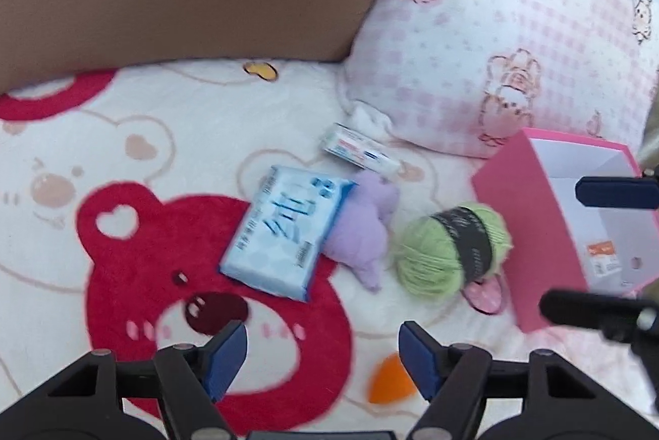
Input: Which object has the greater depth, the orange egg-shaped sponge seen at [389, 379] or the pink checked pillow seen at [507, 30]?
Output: The pink checked pillow.
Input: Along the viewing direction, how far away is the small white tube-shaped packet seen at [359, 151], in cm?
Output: Approximately 36.9 centimeters.
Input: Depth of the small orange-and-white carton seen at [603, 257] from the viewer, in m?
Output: It's about 0.416 meters away.
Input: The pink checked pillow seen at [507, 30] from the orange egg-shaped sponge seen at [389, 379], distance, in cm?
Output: About 40.9 centimeters apart.
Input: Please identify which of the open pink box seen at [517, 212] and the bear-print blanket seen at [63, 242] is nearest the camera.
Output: The bear-print blanket, by the look of it.
